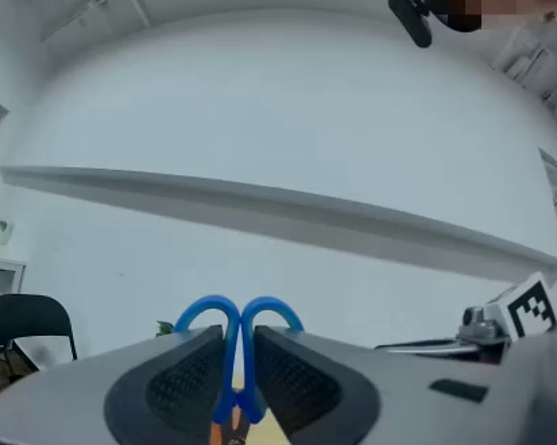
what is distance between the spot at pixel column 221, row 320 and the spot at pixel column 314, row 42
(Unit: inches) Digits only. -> 61.6
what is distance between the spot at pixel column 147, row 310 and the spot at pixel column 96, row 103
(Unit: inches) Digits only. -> 59.9
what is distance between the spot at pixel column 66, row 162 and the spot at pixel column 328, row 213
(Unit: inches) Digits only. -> 63.4
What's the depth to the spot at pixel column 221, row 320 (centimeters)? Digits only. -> 79.1
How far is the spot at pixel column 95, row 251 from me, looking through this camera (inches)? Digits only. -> 33.8
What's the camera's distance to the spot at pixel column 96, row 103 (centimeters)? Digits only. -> 100.3
